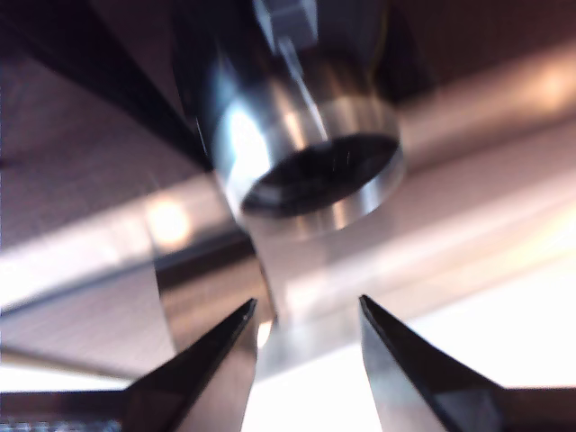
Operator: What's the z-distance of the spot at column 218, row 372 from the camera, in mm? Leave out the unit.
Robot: 90
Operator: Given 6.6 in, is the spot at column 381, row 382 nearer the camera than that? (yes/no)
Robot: Yes.
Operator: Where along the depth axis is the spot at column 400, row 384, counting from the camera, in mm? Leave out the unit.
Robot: 91
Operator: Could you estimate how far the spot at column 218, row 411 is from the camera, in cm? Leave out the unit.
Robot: 9.1
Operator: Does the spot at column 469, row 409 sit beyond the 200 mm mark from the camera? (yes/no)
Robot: No.
